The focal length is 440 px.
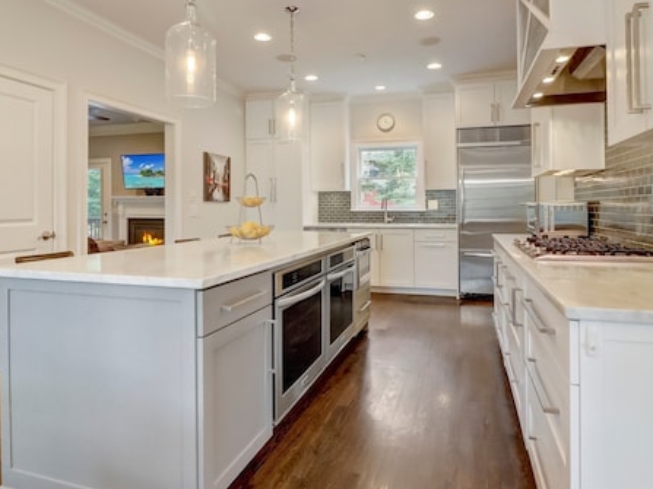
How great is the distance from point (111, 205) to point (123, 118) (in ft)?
4.85

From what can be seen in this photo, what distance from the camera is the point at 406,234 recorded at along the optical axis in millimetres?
5608

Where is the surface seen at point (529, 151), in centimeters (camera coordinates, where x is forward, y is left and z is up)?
(495, -229, 106)

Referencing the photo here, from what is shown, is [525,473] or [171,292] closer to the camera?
[171,292]

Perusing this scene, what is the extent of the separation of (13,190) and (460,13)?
11.7ft

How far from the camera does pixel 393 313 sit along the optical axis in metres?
4.69

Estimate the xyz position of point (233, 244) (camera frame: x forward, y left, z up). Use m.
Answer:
(2.72, 0.57, 0.00)

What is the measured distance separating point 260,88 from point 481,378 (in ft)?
14.9

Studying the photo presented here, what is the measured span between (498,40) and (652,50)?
3.28m

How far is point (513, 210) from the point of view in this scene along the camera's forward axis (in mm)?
5021

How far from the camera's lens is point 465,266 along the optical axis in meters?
5.28

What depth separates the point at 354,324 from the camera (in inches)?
136

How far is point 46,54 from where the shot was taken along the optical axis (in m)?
3.16

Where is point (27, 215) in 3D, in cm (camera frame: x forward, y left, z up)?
(311, 211, 21)

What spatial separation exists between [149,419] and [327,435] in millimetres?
958

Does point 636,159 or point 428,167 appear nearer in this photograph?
point 636,159

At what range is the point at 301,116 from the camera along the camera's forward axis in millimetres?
3372

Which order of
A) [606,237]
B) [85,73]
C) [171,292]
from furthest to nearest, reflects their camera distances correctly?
[85,73], [606,237], [171,292]

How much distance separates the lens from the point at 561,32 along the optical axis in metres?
1.60

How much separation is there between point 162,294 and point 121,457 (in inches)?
23.1

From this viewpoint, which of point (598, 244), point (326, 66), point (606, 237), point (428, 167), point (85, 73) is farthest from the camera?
point (428, 167)

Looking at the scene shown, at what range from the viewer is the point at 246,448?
1760 millimetres

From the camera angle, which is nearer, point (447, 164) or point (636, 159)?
point (636, 159)
